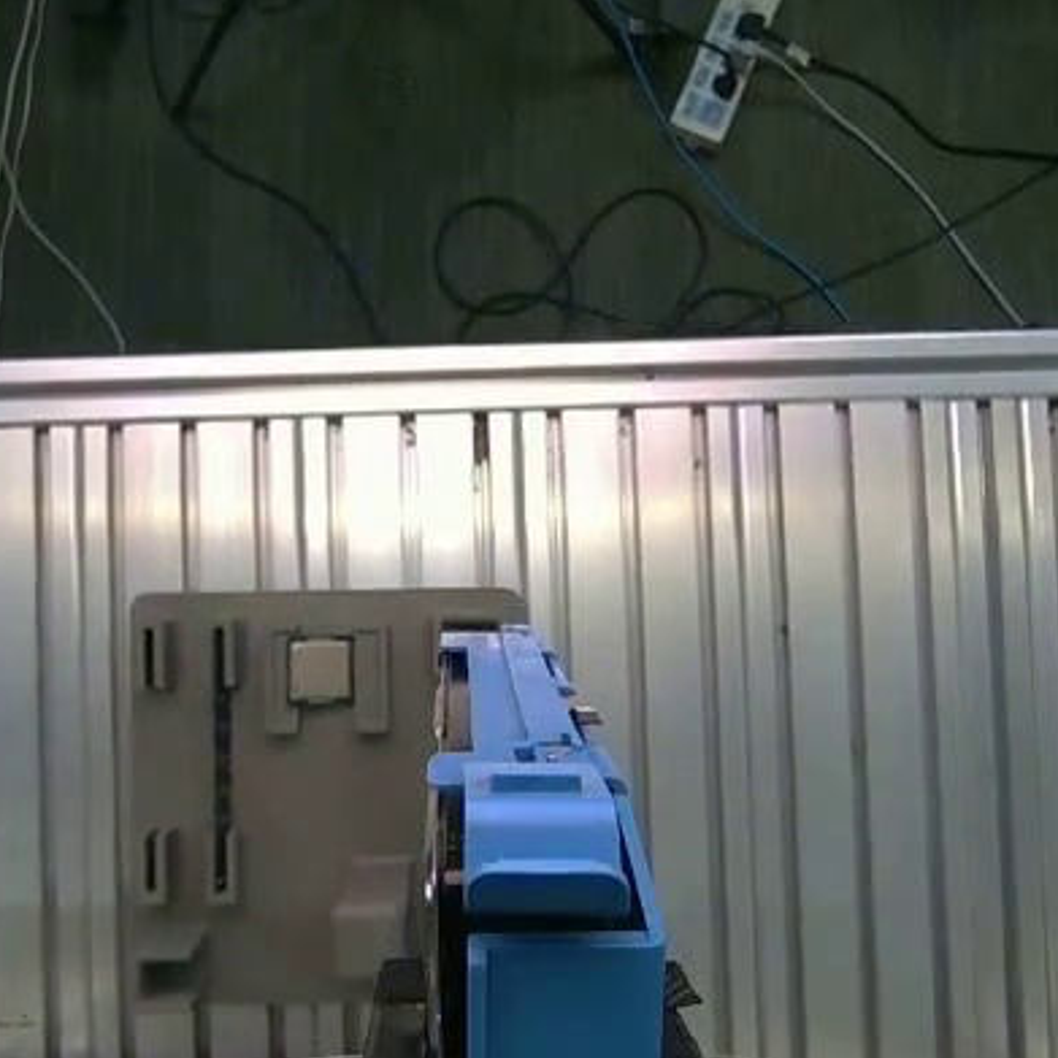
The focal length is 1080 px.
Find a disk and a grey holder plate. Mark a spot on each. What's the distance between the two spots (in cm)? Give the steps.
Disk: at (542, 972), depth ≈ 11.1 cm
Grey holder plate: at (274, 856), depth ≈ 56.5 cm
Offset across the image ≈ 14.3 cm
Depth offset = 56.5 - 11.1 = 45.4 cm
Total distance = sqrt(offset across the image^2 + depth offset^2) = sqrt(14.3^2 + 45.4^2) = 47.6 cm
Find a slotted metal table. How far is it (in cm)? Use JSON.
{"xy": [894, 748], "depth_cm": 58.3}
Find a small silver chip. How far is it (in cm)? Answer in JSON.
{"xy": [317, 672], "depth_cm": 56.3}
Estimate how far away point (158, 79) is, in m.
1.446
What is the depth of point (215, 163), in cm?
144.4
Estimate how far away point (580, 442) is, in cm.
59.0
